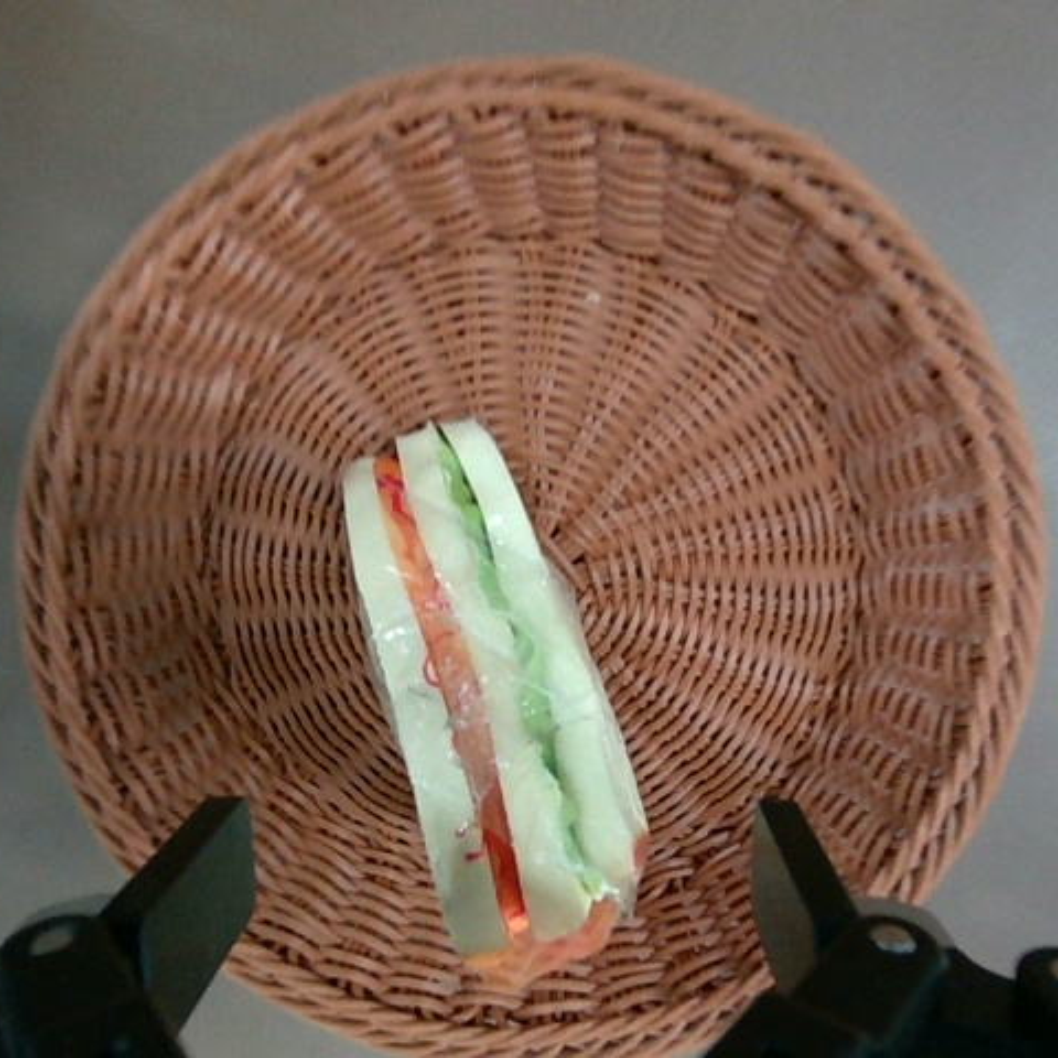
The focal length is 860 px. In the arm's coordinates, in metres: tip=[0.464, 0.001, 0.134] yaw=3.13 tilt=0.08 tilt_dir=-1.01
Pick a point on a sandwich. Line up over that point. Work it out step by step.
Sandwich: at (530, 810)
Where the gripper would land: (524, 758)
Offset right in the image: about 0.002 m
Offset up in the image: about -0.009 m
Image right, in the arm's axes = (cos(yaw), sin(yaw)) = (cos(3.13), sin(3.13)) = (-1.000, 0.012)
Image up, in the arm's axes = (-sin(yaw), cos(yaw)) = (-0.012, -1.000)
Move = offset right * image right + offset up * image up = 0.002 * (-1.000, 0.012) + (-0.009) * (-0.012, -1.000) = (-0.002, 0.009) m
New position = tip + move = (0.464, 0.001) + (-0.002, 0.009) = (0.462, 0.010) m
Length of the move = sqrt((-0.002)^2 + 0.009^2) = 0.009 m
Lined up already (within 0.02 m)? 0.009 < 0.02, so yes
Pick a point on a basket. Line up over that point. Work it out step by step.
Basket: at (746, 402)
Where the gripper would land: (524, 758)
Offset right in the image: about 0.064 m
Offset up in the image: about 0.085 m
Image right, in the arm's axes = (cos(yaw), sin(yaw)) = (cos(3.13), sin(3.13)) = (-1.000, 0.012)
Image up, in the arm's axes = (-sin(yaw), cos(yaw)) = (-0.012, -1.000)
Move = offset right * image right + offset up * image up = 0.064 * (-1.000, 0.012) + 0.085 * (-0.012, -1.000) = (-0.065, -0.084) m
New position = tip + move = (0.464, 0.001) + (-0.065, -0.084) = (0.399, -0.083) m
Length of the move = sqrt((-0.065)^2 + (-0.084)^2) = 0.106 m
Lined up already (within 0.02 m)? 0.106 >= 0.02, so no
